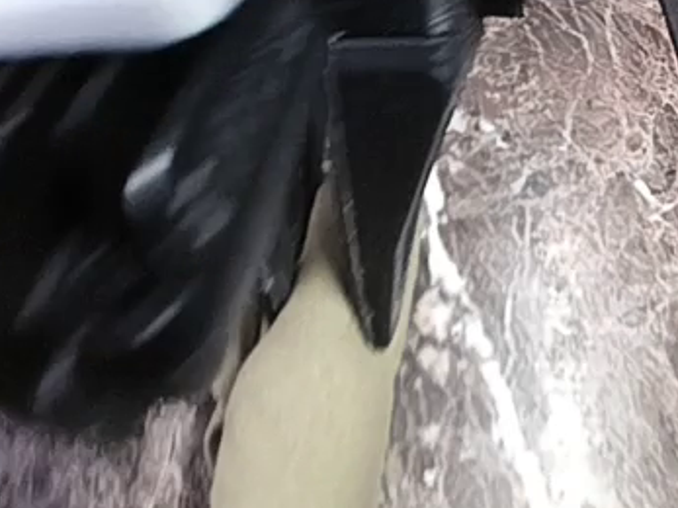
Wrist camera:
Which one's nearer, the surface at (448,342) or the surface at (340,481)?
the surface at (340,481)
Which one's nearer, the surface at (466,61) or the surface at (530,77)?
the surface at (466,61)
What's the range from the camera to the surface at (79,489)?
16.7 centimeters
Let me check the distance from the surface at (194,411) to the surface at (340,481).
5.7 centimeters
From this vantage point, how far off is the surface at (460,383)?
17.9 centimeters
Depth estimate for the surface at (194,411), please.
17.6 centimeters
